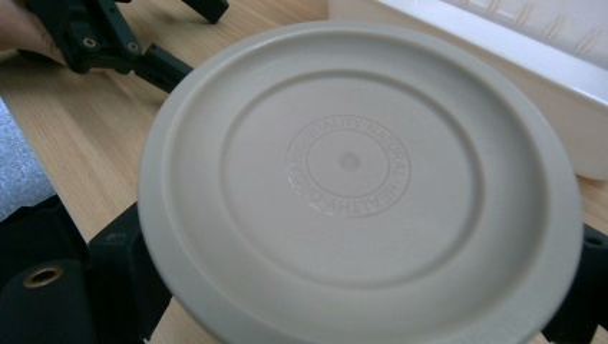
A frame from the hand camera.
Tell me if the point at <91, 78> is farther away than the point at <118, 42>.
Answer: yes
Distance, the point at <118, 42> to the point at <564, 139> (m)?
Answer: About 0.244 m apart.
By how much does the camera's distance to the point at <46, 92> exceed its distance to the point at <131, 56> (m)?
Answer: Approximately 0.047 m.
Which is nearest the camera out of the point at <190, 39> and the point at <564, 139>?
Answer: The point at <564, 139> is nearer the lens.
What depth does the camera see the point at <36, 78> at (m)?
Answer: The camera is 0.228 m from the point at <36, 78>.
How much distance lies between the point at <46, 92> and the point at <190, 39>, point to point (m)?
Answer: Approximately 0.110 m.
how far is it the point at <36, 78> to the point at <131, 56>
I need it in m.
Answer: Best guess: 0.116 m.
